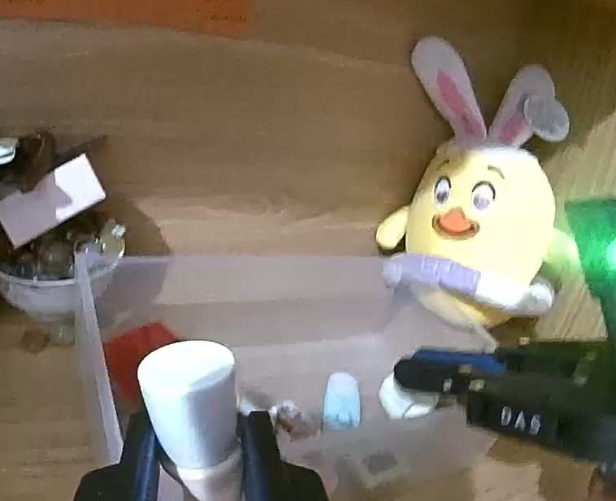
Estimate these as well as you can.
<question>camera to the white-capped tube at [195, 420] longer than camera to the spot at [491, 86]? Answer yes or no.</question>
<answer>No.</answer>
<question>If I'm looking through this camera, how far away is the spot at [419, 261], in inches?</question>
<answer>Roughly 17.4 in.</answer>
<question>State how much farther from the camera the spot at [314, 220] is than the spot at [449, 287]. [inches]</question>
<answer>Roughly 3.2 in.</answer>
